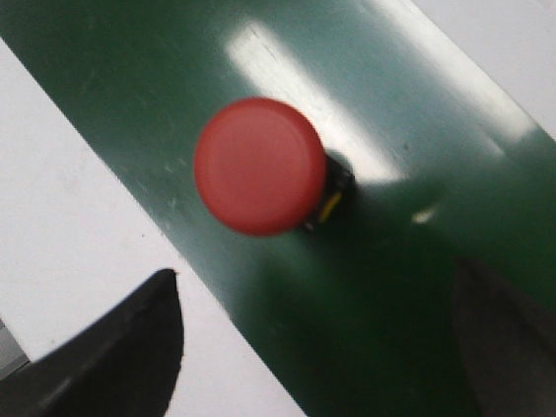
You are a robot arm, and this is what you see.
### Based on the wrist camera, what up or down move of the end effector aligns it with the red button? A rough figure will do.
In the tool frame, the up-or-down offset from the tool line to the red button is 0.04 meters up.

